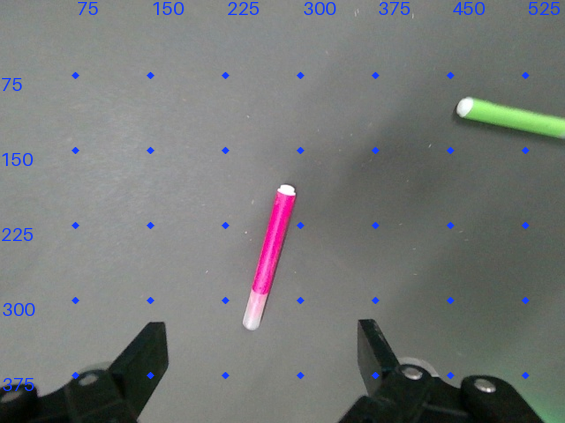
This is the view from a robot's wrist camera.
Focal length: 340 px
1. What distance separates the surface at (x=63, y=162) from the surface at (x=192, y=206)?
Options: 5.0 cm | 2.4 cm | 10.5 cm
10.5 cm
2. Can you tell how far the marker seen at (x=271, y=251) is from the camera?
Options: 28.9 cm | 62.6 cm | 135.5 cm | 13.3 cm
28.9 cm
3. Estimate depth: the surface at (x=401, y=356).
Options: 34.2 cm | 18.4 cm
34.2 cm
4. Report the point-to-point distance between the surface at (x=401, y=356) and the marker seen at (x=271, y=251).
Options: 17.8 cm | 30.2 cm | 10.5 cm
17.8 cm
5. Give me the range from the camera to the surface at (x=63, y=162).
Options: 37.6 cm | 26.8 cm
26.8 cm
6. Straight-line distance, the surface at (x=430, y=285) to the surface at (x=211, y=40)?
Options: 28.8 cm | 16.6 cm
28.8 cm
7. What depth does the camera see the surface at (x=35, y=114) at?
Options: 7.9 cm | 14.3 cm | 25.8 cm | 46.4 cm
25.8 cm
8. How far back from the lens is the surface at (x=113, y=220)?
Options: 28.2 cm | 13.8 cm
28.2 cm
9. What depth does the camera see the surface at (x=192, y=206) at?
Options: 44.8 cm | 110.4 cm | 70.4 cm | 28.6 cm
28.6 cm
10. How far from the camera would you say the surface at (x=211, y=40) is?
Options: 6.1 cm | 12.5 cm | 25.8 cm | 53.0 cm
25.8 cm
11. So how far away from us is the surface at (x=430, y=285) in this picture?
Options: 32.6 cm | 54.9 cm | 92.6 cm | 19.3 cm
32.6 cm
